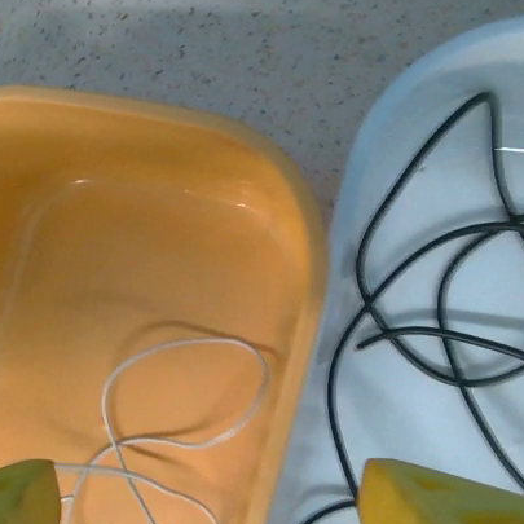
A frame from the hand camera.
Q1. Follow the gripper's pointing line: does it get within 30 mm of the orange tray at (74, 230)? (Y/N)
A1. N

Q2. What's the depth of the orange tray in this frame, in mm?
A2. 234 mm

